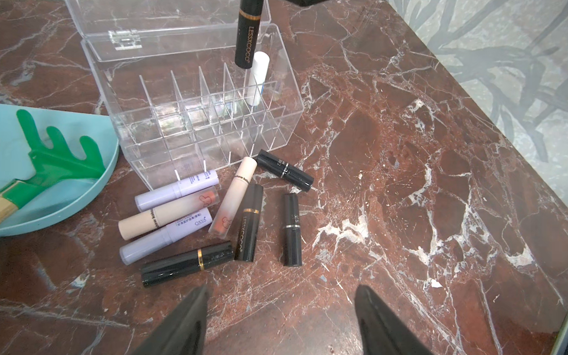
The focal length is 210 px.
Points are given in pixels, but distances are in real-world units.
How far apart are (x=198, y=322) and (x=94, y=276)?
0.555 ft

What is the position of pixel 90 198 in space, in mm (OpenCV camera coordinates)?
(-183, 18, 195)

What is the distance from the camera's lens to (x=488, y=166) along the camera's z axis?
0.41 m

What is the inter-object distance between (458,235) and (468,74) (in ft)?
1.47

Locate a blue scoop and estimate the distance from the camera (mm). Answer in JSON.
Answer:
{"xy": [72, 203], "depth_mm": 177}

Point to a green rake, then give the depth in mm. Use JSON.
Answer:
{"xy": [55, 160], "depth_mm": 198}

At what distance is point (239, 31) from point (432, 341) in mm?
379

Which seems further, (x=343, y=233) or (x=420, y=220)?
(x=420, y=220)

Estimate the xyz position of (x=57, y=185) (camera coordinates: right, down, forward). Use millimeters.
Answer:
(-217, 7, 197)

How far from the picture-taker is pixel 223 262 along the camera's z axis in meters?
0.20

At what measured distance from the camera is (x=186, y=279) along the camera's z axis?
0.20 meters

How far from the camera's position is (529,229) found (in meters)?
0.37

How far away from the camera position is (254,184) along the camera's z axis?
245 millimetres

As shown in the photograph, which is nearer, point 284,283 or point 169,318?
point 169,318

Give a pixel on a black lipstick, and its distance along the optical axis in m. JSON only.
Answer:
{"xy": [248, 26], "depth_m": 0.194}

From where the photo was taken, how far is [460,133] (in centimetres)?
42.8

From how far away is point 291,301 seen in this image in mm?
221

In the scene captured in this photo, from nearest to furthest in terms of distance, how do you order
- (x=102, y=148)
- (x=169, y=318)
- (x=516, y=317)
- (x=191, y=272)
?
(x=169, y=318), (x=191, y=272), (x=102, y=148), (x=516, y=317)

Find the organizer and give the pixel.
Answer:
(208, 154)

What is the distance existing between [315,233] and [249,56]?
0.658 feet

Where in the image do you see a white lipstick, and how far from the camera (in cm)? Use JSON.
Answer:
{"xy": [257, 79], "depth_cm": 26.7}

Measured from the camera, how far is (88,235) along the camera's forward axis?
19.3 cm
